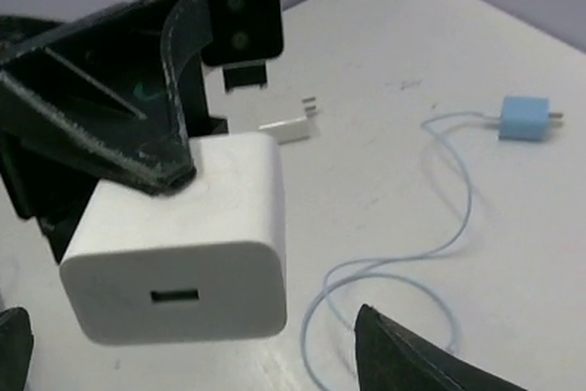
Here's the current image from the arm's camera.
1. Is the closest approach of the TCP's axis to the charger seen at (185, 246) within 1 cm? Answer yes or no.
no
